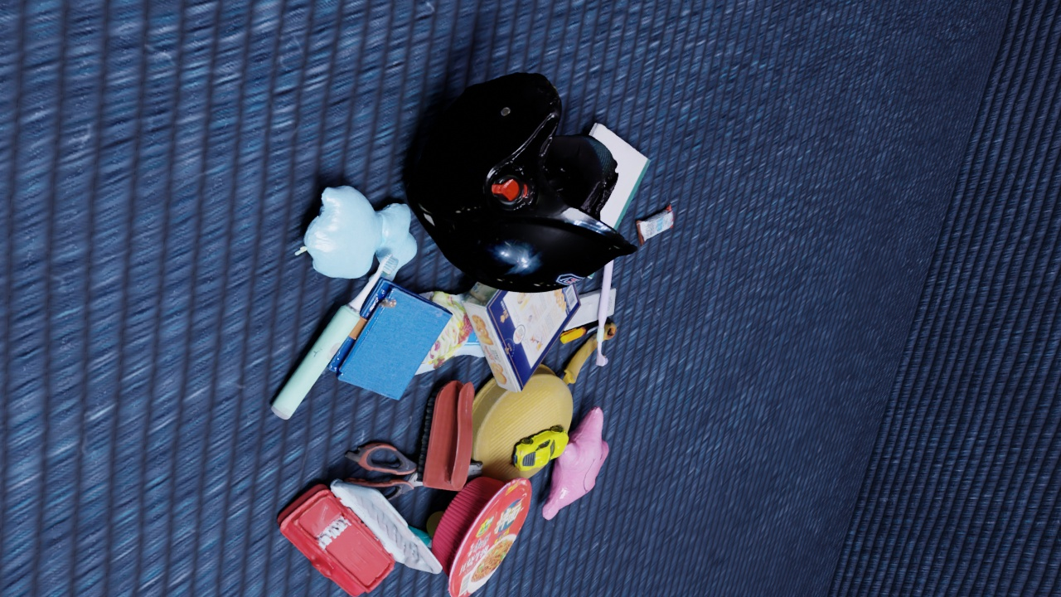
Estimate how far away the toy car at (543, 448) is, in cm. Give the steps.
Endpoints: (511, 461), (568, 438)
True size ~ 9.4 cm
Size in the image = sqrt((568 - 511)**2 + (461 - 438)**2) = 61 px
Focal length ~ 760 px
Distance from the camera = focal length * true size / size in the image = 760 * 9.4 / 61 = 117.1 cm
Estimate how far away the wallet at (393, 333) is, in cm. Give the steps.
Endpoints: (416, 294), (364, 389)
True size ~ 13.1 cm
Size in the image = sqrt((416 - 364)**2 + (389 - 294)**2) = 108 px
Distance from the camera = focal length * true size / size in the image = 760 * 13.1 / 108 = 92.2 cm
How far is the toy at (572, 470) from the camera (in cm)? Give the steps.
Endpoints: (599, 406), (548, 520)
True size ~ 21.1 cm
Size in the image = sqrt((599 - 548)**2 + (520 - 406)**2) = 125 px
Distance from the camera = focal length * true size / size in the image = 760 * 21.1 / 125 = 128.3 cm
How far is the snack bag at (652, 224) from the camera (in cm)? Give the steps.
Endpoints: (637, 233), (674, 215)
True size ~ 7.0 cm
Size in the image = sqrt((674 - 637)**2 + (233 - 215)**2) = 41 px
Distance from the camera = focal length * true size / size in the image = 760 * 7.0 / 41 = 129.8 cm
